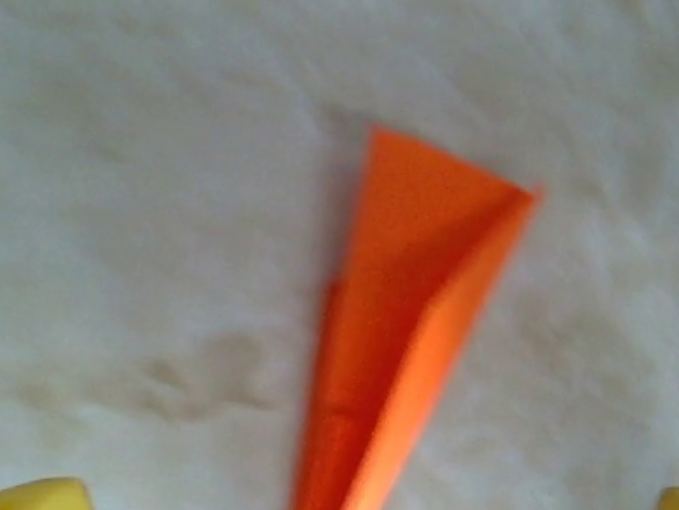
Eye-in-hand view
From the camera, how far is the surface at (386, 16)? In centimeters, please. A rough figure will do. 29 cm
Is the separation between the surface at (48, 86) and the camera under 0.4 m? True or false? True
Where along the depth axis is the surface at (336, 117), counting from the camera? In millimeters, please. 267 mm
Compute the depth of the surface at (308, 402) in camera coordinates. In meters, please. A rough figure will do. 0.24 m
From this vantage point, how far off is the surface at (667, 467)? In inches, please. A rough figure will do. 13 in
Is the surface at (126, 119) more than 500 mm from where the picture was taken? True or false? False
